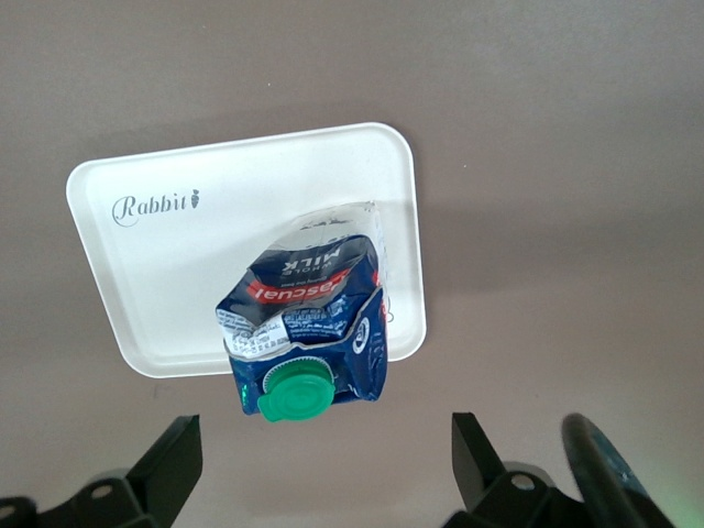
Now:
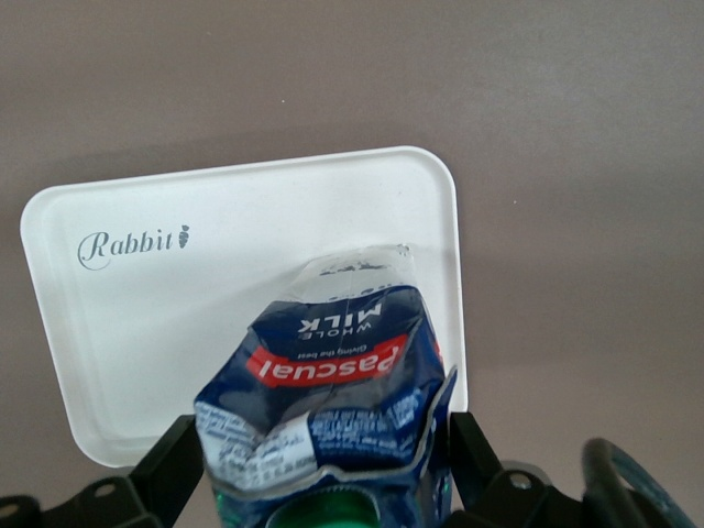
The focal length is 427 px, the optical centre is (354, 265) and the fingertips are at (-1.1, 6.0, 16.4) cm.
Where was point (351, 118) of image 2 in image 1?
[326, 98]
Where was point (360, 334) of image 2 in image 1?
[323, 270]
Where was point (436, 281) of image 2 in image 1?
[398, 229]
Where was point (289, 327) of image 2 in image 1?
[276, 267]
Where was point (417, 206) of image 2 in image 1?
[382, 170]
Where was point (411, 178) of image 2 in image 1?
[377, 148]
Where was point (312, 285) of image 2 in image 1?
[294, 237]
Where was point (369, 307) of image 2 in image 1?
[332, 251]
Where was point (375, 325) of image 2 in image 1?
[334, 263]
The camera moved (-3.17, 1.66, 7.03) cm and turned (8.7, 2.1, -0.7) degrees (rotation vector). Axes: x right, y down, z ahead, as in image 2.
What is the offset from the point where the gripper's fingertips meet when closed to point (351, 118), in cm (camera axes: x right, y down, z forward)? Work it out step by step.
Match in image 1: (326, 98)
Lens distortion: small
With the camera's turn undone = (326, 98) rotated by (-8.7, -2.1, 0.7) degrees = (313, 168)
Shift in y = 168 − 118 = 50 px
Pixels from centre = 168 − 265 = -97 px
Depth = (focal length × move down − pixels from centre × move ahead) ÷ shift = (427 × 1.66 − (-97) × 7.03) ÷ 50 = (708.82 − (-681.91)) ÷ 50 = 1390.73 ÷ 50 = 27.8 cm
Right of the camera = (x − centre x) × depth ÷ focal length = (351 − 354) × 27.8 ÷ 427 = -0.2 cm
Down from the camera = (y − centre y) × depth ÷ focal length = (118 − 265) × 27.8 ÷ 427 = -9.6 cm
From the fingertips = (right, down, depth) − fingertips = (-0.2, -9.6, 27.8) − (-1.1, 6.0, 16.4) = (0.9, -15.6, 11.4) cm
Between the fingers? no
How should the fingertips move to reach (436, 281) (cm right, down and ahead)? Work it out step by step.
Match in image 1: (398, 229)
Lens distortion: small
With the camera's turn undone = (398, 229) rotated by (-8.7, -2.1, 0.7) degrees = (382, 294)
Shift in x = 382 − 436 = -54 px
Pixels from centre = 382 − 354 = 28 px
Depth = (focal length × move right − pixels from centre × move ahead) ÷ shift = (427 × (-3.17) − 28 × 7.03) ÷ (-54) = (-1353.59 − 196.84) ÷ (-54) = -1550.43 ÷ (-54) = 28.7 cm
Right of the camera = (x − centre x) × depth ÷ focal length = (436 − 354) × 28.7 ÷ 427 = 5.5 cm
Down from the camera = (y − centre y) × depth ÷ focal length = (281 − 265) × 28.7 ÷ 427 = 1.1 cm
From the fingertips = (right, down, depth) − fingertips = (5.5, 1.1, 28.7) − (-1.1, 6.0, 16.4) = (6.6, -4.9, 12.3) cm
Between the fingers? no
